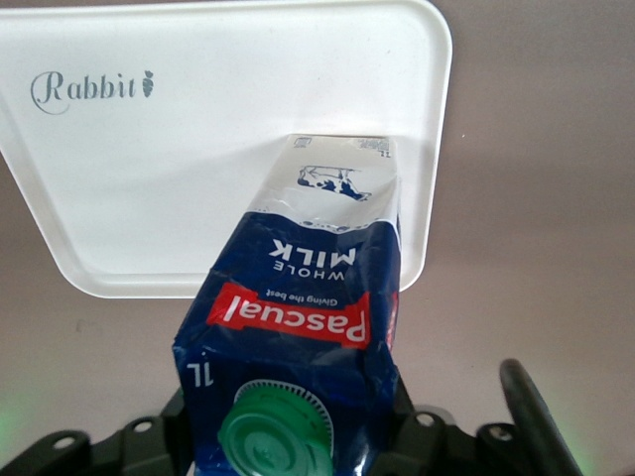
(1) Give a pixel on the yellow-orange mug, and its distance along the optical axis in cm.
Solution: I can't tell, because I don't see any yellow-orange mug.
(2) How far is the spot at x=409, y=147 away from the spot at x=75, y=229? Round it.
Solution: about 27 centimeters
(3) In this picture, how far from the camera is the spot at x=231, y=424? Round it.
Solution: about 10 centimeters
